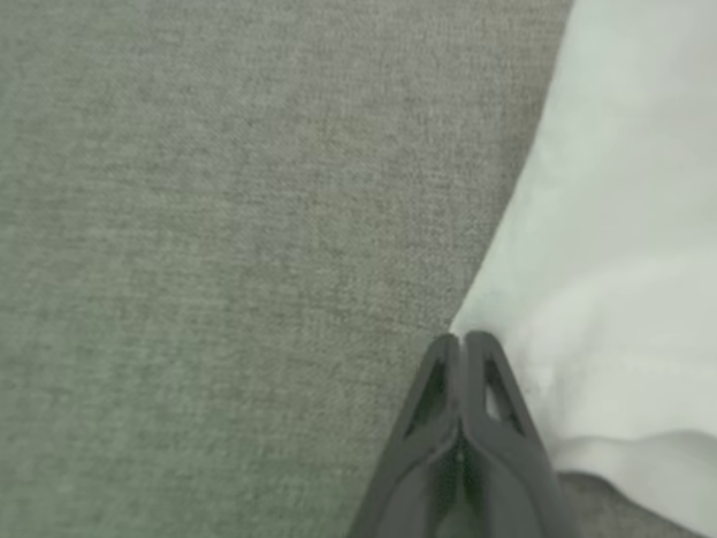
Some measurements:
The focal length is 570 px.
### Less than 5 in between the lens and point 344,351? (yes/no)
yes

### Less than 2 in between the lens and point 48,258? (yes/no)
no

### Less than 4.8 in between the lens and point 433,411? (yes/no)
yes

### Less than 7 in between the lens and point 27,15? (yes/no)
yes

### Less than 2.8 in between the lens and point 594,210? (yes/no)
no

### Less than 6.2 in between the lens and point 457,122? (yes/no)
yes

